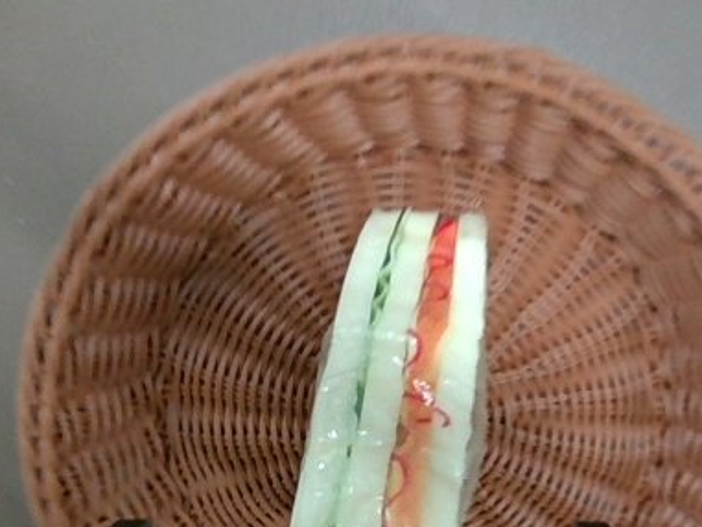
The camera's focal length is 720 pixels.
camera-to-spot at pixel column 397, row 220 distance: 10 inches
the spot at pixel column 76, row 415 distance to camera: 11 inches
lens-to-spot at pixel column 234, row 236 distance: 12 inches
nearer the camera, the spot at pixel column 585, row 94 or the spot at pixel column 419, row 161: The spot at pixel column 585, row 94
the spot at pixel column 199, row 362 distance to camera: 12 inches
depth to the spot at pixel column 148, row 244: 11 inches
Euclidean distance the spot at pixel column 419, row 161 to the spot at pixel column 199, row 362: 5 inches
